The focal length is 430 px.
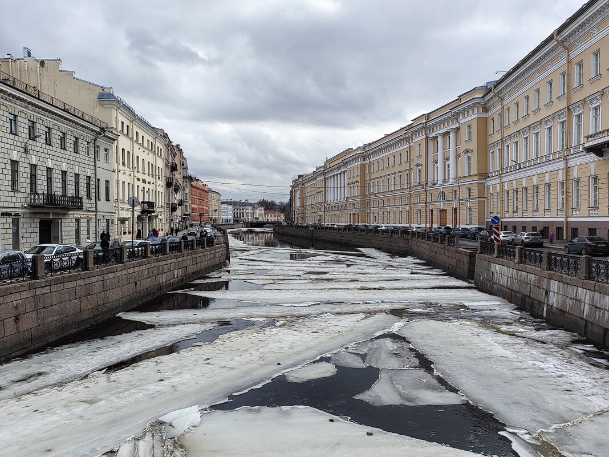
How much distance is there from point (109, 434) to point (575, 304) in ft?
38.4

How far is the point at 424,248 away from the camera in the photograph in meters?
33.9

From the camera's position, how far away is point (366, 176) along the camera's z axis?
246 ft

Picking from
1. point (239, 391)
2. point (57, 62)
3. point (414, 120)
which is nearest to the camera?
point (239, 391)

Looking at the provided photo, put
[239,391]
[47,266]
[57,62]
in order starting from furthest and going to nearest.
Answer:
1. [57,62]
2. [47,266]
3. [239,391]

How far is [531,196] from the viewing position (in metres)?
31.6

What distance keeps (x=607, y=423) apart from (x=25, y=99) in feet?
81.8

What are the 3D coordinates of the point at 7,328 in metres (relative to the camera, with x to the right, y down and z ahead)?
(-7.00, 2.35, 10.13)

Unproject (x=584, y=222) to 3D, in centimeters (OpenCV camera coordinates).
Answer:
(1605, -33, 2466)

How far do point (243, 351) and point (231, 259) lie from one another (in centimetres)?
2625

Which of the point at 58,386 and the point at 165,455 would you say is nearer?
the point at 165,455

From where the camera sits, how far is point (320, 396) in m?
7.84

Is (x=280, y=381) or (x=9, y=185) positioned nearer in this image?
(x=280, y=381)

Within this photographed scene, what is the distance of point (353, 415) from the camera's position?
7117mm

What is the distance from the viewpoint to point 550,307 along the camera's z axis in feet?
43.4

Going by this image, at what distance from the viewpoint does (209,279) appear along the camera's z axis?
2431cm

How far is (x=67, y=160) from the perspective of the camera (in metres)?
25.3

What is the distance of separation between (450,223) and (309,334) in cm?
3880

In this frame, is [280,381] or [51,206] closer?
[280,381]

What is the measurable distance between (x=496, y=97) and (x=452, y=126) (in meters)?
7.92

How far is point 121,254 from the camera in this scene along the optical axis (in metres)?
16.1

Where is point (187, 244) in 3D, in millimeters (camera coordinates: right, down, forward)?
(-6715, 919, 24797)

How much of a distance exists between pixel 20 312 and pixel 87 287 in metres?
2.86
